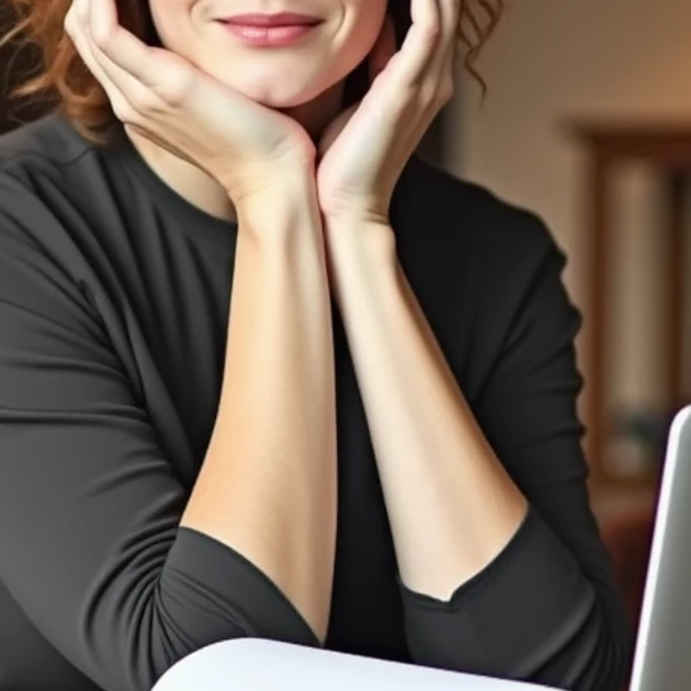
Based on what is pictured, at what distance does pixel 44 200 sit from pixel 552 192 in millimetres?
5493

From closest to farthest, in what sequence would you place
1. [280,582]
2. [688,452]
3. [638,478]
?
1. [688,452]
2. [280,582]
3. [638,478]

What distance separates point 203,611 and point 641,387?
5.56m

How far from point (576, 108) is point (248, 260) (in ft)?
18.3

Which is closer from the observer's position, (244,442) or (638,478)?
(244,442)

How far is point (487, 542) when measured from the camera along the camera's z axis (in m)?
1.59

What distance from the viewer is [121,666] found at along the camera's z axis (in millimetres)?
1524

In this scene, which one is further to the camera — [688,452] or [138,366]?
[138,366]

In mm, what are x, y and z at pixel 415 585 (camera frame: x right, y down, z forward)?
(40, 140, 1601)

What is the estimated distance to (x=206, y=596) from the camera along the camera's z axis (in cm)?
150

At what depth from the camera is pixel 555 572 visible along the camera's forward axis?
1.61 m

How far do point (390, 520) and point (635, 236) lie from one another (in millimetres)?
5440

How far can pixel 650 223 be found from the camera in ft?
23.0

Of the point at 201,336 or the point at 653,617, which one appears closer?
the point at 653,617

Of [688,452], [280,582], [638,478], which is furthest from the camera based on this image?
[638,478]

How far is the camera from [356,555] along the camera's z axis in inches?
68.3

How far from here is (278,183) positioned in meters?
1.68

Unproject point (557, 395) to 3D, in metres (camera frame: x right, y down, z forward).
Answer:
(0.14, 0.03, 1.87)

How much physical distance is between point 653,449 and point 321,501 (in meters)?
5.22

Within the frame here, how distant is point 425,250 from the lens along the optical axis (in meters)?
1.89

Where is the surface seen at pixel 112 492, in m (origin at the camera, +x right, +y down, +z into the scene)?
(-0.14, 0.09, 1.58)

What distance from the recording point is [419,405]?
1598 mm

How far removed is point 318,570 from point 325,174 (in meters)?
0.28
